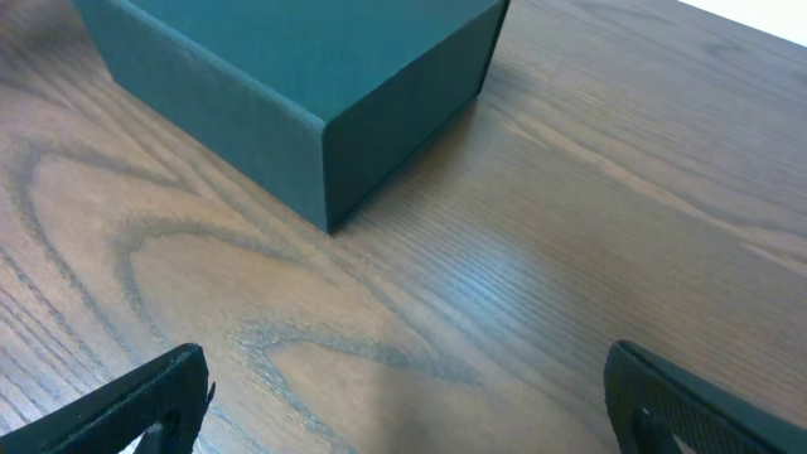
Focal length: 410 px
The box near [315, 86] — left of the gripper or not? Return a boolean.
True
What is the depth value of the box near [315, 86]? Round it. Write numbers in words.
Eighteen centimetres.
Measure how far the box near [315, 86] sits above or below the gripper's centerline in the wrist view. Round it. Write numbers in words.
Five centimetres up.
